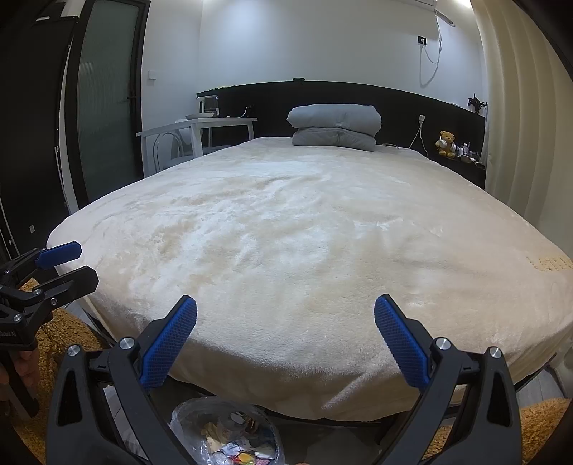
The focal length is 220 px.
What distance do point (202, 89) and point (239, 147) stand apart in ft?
4.334

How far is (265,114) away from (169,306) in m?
2.098

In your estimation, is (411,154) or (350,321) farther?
(411,154)

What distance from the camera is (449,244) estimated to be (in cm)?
28.7

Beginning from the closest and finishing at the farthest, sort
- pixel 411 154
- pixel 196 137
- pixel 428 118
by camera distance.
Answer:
pixel 196 137 → pixel 411 154 → pixel 428 118

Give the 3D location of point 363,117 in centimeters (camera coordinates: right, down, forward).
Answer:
(57.1, -86.0, 133.3)

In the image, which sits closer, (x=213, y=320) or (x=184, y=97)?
(x=213, y=320)

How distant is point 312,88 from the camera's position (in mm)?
1677

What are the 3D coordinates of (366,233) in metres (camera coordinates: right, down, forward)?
(0.128, -0.006, 0.322)

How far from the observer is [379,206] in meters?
0.420

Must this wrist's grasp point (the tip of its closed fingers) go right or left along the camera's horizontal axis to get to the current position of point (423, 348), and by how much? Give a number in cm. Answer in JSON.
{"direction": "right", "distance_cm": 5.2}

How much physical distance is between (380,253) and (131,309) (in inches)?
13.65

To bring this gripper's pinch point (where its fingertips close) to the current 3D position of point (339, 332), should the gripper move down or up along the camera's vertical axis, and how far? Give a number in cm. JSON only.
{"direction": "down", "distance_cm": 5.8}

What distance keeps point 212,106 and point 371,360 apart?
2.029 metres

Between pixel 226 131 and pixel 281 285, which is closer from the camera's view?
pixel 281 285

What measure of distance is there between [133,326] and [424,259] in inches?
16.56

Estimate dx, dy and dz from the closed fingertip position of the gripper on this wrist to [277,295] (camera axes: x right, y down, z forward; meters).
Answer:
(-0.008, 0.028, 0.111)

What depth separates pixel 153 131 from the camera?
1.190 m

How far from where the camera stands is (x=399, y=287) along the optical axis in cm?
23.3

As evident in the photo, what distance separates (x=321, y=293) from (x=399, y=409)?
0.195 meters

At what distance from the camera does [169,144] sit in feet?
5.240

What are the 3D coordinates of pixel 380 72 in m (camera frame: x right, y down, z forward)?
(0.903, -1.530, 1.463)

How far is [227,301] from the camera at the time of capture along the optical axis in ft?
0.777

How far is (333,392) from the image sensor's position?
19.1 centimetres

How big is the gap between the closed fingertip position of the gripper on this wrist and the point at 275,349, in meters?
0.102

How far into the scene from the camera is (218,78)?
1815mm

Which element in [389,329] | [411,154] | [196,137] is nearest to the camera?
[389,329]
